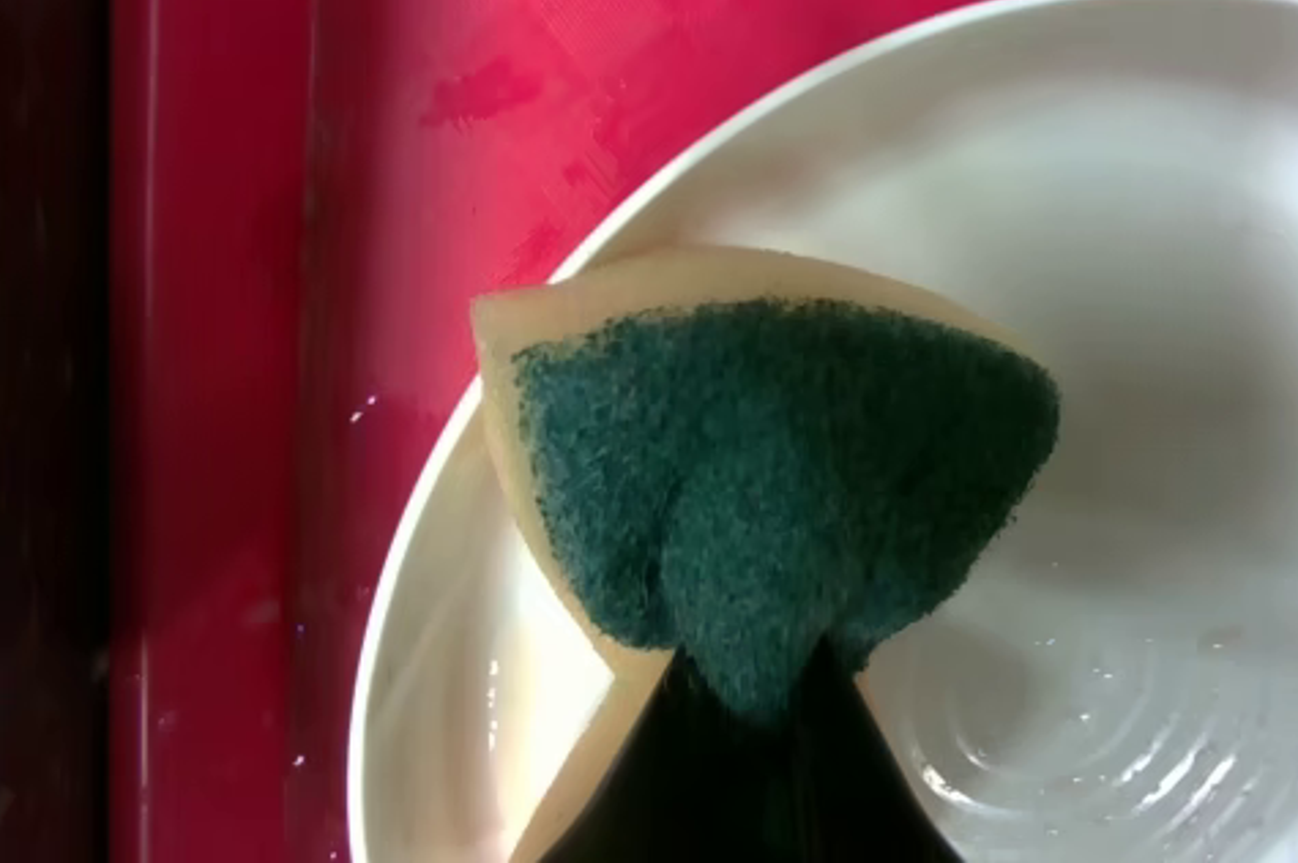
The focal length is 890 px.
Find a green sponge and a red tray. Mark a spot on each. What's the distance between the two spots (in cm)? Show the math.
Green sponge: pixel (788, 449), depth ≈ 8.5 cm
Red tray: pixel (476, 34), depth ≈ 10.1 cm
Gap in the image plane ≈ 5.8 cm
Depth gap = 10.1 - 8.5 = 1.6 cm
Total distance = sqrt(gap in the image plane^2 + depth gap^2) = sqrt(5.8^2 + 1.6^2) = 6.0 cm
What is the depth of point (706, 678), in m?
0.084
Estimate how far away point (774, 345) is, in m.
0.085
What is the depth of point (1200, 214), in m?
0.115
